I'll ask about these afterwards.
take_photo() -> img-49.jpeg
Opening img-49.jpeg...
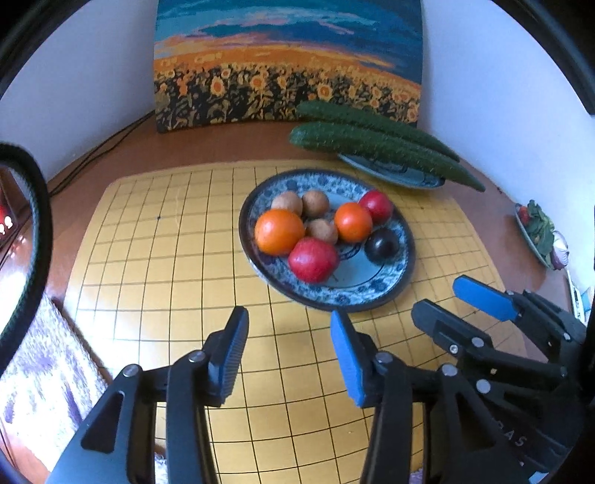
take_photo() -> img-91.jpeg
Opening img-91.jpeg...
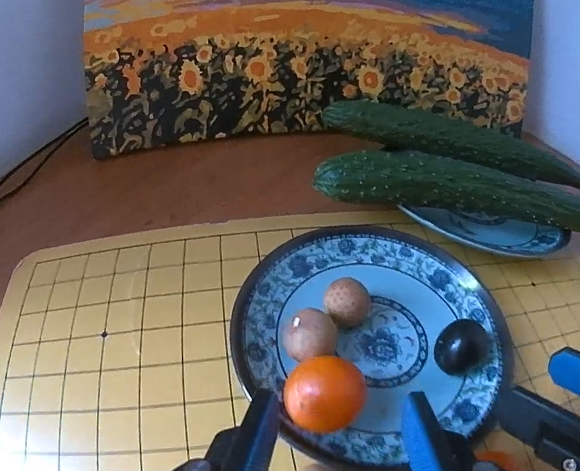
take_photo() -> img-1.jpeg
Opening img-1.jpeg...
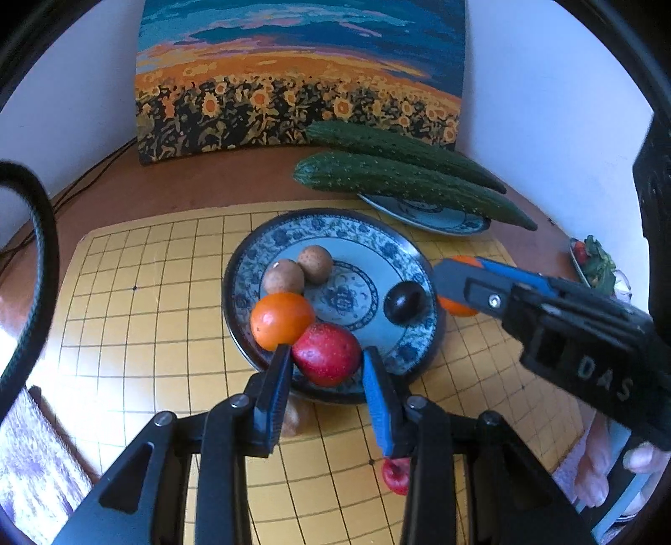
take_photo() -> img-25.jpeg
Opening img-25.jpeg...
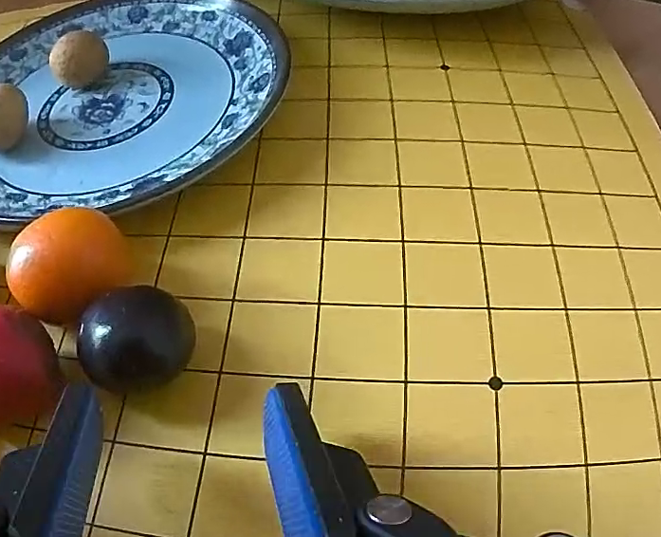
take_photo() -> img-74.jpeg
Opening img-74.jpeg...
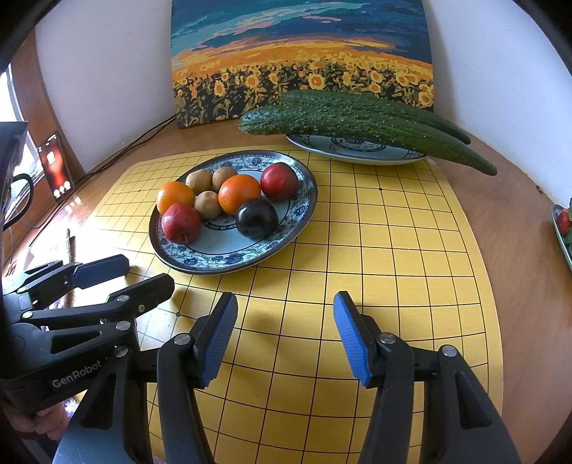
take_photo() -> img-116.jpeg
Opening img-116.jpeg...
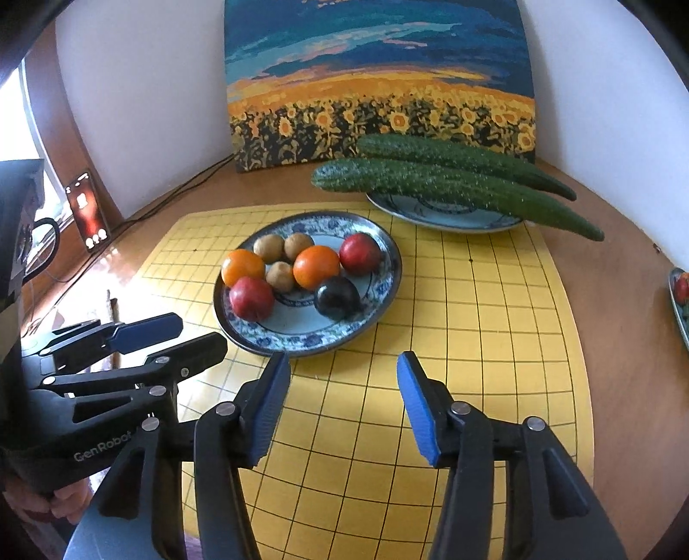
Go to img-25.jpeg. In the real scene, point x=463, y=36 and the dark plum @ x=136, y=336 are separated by 19.5 centimeters, point to point.
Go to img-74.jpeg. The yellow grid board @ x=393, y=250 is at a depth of 14.7 centimeters.
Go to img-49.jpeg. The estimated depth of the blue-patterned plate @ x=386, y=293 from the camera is 15.1 centimeters.
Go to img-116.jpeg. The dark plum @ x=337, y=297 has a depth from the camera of 16.5 centimeters.
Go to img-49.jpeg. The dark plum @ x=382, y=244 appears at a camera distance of 16.0 centimeters.
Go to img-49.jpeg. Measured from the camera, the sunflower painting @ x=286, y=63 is 26.7 centimeters away.
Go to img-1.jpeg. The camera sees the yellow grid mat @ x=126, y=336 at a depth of 13.4 centimeters.
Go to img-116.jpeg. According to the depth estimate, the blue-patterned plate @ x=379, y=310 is 16.7 centimeters from the camera.
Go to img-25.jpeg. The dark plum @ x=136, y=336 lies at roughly 12.8 centimeters from the camera.
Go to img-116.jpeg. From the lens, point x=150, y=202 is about 43.3 centimeters away.
